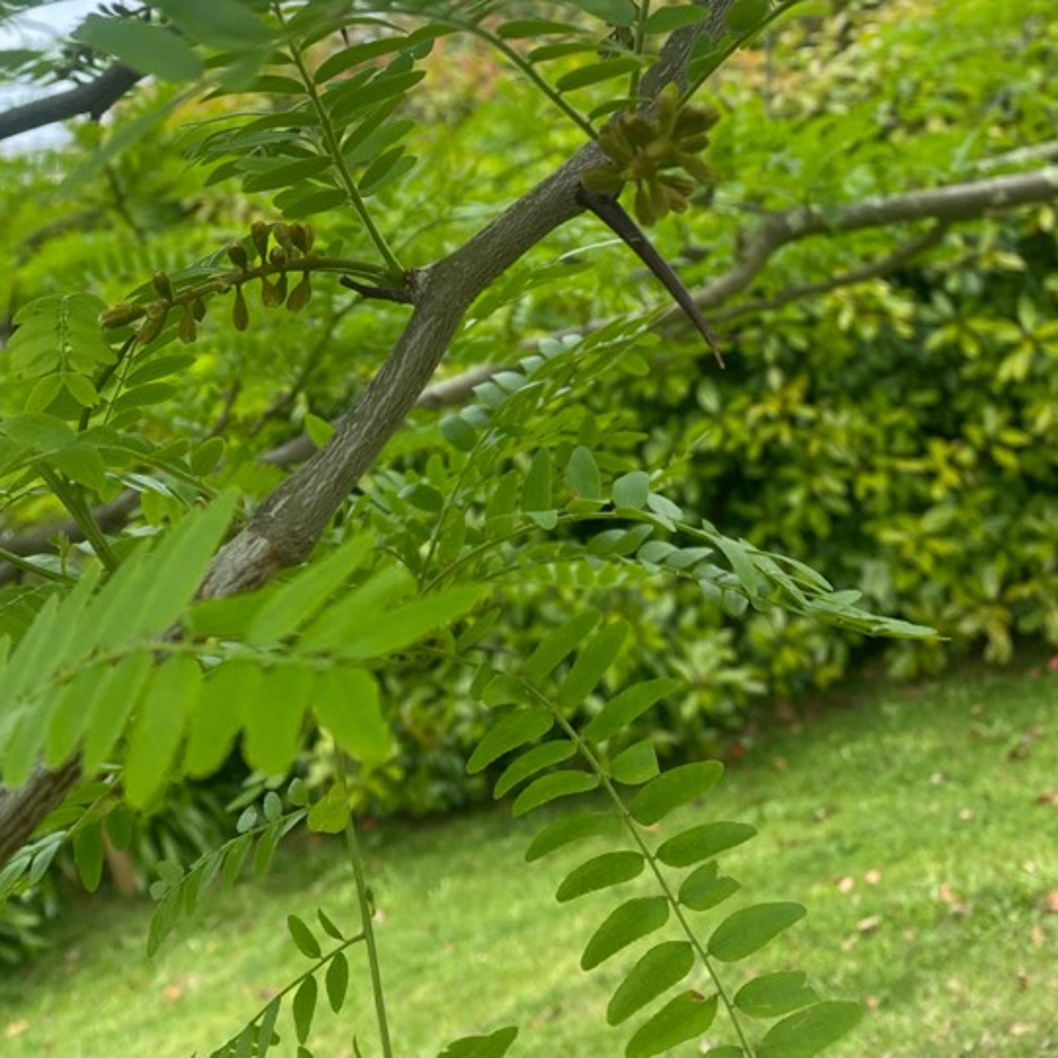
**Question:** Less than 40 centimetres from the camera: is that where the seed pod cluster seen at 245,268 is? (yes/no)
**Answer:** no

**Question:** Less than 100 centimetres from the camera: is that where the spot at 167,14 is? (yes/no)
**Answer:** yes

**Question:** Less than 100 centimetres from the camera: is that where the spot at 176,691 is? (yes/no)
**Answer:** yes

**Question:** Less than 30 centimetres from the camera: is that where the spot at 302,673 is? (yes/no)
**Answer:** no

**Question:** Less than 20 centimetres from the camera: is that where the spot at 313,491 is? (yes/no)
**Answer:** no

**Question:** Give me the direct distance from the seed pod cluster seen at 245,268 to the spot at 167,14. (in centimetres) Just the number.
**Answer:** 14.0

